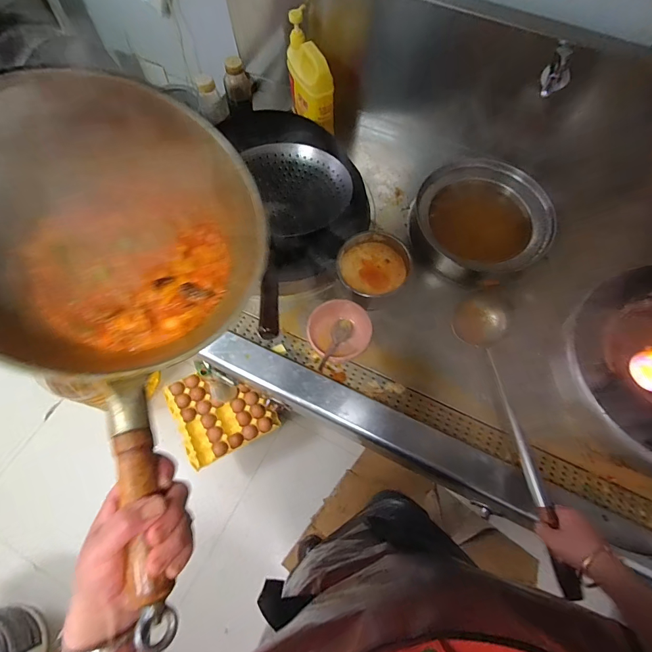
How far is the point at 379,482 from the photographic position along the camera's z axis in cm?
132.5

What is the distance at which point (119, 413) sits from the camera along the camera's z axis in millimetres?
316

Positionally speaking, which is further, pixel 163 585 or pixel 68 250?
pixel 68 250

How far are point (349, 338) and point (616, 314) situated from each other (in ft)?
1.925

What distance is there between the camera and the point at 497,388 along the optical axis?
2.442 feet

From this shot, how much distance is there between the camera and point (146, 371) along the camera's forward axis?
34.8 cm

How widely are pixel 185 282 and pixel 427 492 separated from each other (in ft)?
3.930

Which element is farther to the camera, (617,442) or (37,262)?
(617,442)

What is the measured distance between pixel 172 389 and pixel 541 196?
1179 millimetres

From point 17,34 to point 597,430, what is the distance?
1700 millimetres

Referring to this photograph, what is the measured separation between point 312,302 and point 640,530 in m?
0.717

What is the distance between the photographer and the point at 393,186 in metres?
0.934

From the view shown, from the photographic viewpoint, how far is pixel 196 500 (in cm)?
129.1

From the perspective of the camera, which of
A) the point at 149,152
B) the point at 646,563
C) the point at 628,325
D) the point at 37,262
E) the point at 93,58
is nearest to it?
the point at 37,262

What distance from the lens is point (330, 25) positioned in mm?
832

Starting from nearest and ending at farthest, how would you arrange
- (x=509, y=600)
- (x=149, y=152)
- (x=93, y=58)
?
(x=509, y=600) → (x=149, y=152) → (x=93, y=58)

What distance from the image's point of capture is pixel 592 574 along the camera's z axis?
468mm

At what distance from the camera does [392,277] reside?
2.543ft

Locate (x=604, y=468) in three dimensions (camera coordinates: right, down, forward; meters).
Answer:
(0.526, 0.270, 0.698)

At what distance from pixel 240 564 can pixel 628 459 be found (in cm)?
121.2

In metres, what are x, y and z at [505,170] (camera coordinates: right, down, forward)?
(0.429, -0.371, 0.882)

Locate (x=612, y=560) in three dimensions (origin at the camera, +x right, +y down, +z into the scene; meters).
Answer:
(0.356, 0.293, 0.460)

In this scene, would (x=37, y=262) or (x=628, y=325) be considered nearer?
(x=37, y=262)
